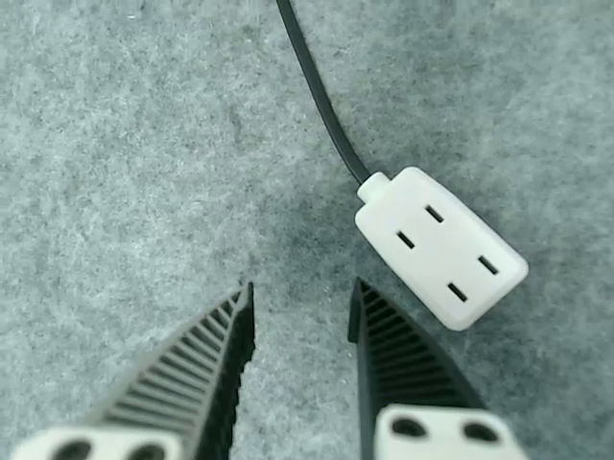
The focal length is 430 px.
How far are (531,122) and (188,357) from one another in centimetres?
13.3

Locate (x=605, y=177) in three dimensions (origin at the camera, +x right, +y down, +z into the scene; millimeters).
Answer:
(98, -17, 142)

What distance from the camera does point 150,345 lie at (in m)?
0.175

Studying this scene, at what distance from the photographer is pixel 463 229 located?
13.0 cm

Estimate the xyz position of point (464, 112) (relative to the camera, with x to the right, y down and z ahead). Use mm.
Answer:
(57, -42, 154)

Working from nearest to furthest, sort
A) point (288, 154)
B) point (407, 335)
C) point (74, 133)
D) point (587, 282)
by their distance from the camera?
point (407, 335), point (587, 282), point (288, 154), point (74, 133)

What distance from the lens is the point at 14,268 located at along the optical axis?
0.193 m

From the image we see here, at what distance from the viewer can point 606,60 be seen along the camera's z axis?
0.145 metres

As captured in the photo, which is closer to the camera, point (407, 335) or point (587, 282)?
point (407, 335)

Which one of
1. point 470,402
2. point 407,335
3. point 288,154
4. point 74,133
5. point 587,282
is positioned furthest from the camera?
point 74,133

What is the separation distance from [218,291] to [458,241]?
0.301 feet

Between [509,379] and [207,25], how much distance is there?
6.94 inches

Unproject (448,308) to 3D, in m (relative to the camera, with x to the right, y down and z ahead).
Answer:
(0.043, 0.023, 0.129)

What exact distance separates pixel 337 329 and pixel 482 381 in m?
0.051

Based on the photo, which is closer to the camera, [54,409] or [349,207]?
[349,207]

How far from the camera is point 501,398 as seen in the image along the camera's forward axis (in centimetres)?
14.3

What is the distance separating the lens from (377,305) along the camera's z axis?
0.111 metres

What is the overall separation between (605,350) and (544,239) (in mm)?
39

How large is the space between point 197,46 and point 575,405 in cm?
19.1

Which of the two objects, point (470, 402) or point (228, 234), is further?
point (228, 234)

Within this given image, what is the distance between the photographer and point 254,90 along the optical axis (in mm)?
174

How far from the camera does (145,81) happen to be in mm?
186

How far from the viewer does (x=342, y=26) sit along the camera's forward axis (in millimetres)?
167
